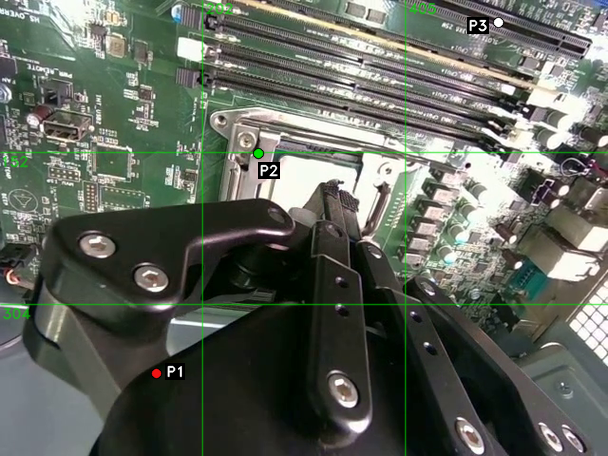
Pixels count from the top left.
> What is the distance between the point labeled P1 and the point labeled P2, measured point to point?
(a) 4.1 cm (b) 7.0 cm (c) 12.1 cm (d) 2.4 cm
c
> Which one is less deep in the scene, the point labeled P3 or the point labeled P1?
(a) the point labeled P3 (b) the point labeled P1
b
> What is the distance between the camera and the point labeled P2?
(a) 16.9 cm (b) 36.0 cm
a
